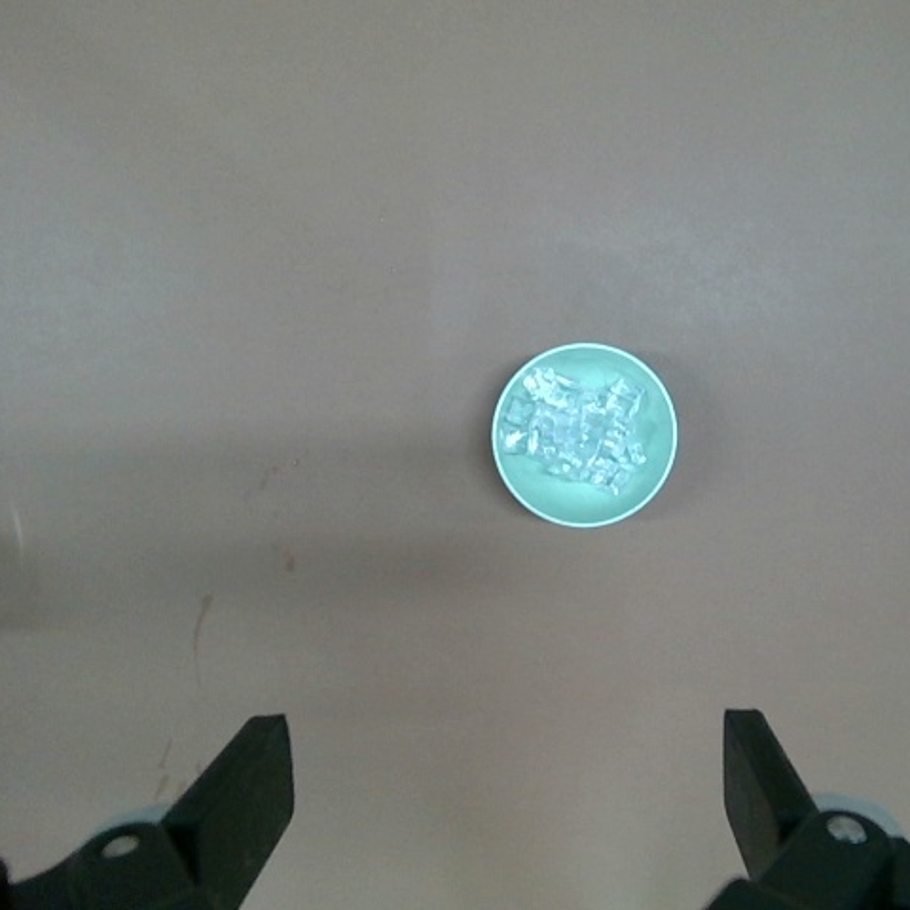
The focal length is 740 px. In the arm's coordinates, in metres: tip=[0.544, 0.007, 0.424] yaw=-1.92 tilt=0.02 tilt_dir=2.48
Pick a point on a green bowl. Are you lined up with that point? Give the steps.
Green bowl: pixel (571, 503)
Where the gripper would land: (539, 466)
Error right in the picture ≈ 0.024 m
Error up in the picture ≈ -0.028 m
Picture right, in the arm's axes = (cos(yaw), sin(yaw)) = (cos(-1.92), sin(-1.92)) = (-0.342, -0.940)
Picture up, in the arm's axes = (-sin(yaw), cos(yaw)) = (0.940, -0.342)
Move = error right * picture right + error up * picture up = 0.024 * (-0.342, -0.940) + (-0.028) * (0.940, -0.342) = (-0.035, -0.013) m
Goal = tip + move = (0.544, 0.007) + (-0.035, -0.013) = (0.509, -0.006) m
Distance to move = sqrt((-0.035)^2 + (-0.013)^2) = 0.037 m
Lined up (within 0.02 m)? 0.037 >= 0.02, so no
